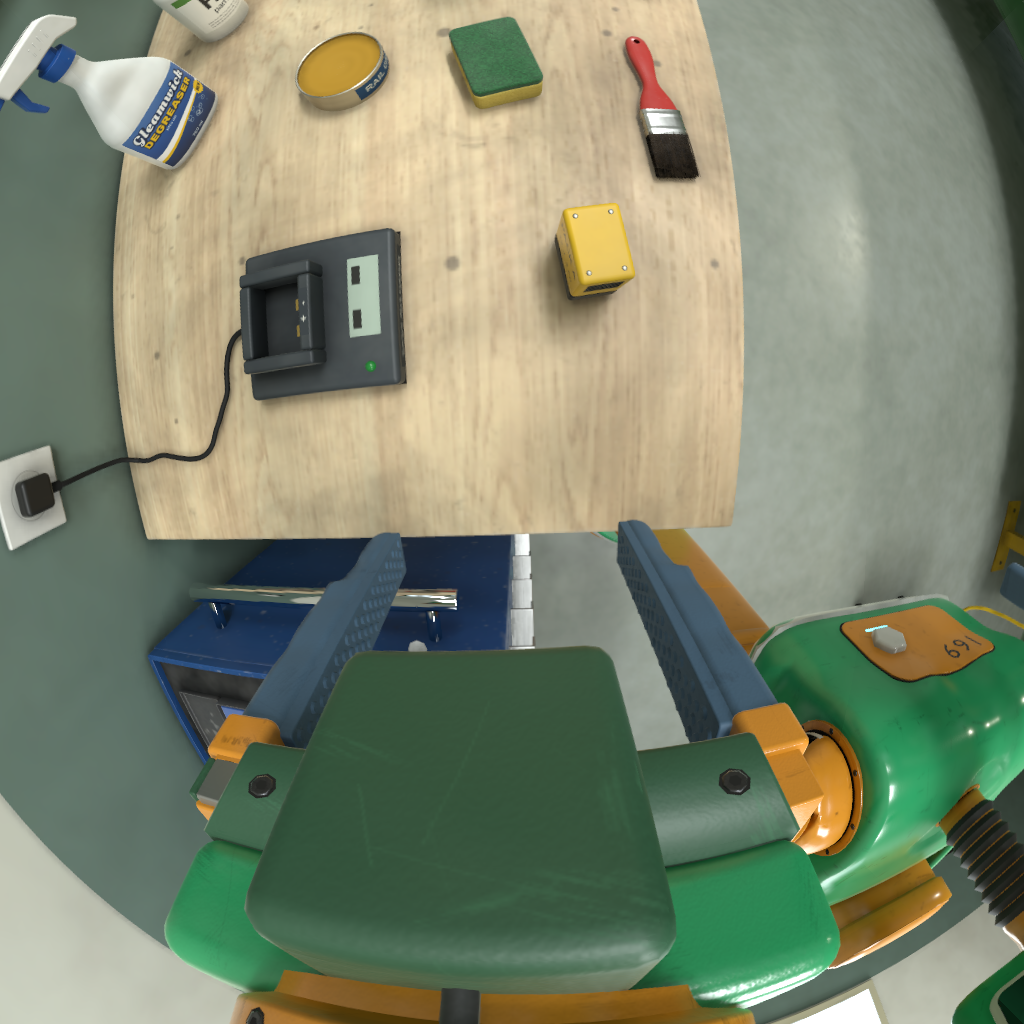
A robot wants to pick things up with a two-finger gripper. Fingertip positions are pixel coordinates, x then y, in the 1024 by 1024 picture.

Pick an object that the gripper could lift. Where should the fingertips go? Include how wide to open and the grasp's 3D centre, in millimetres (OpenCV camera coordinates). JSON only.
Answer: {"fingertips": [[624, 103], [681, 104]], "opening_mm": 58, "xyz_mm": [134, -387, 289]}

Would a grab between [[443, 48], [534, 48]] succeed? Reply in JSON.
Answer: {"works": true}

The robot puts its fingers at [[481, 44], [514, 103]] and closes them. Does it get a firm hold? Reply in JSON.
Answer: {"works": false, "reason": "finger_hits_object"}

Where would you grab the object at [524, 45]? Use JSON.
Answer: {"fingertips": [[451, 78], [539, 57]]}

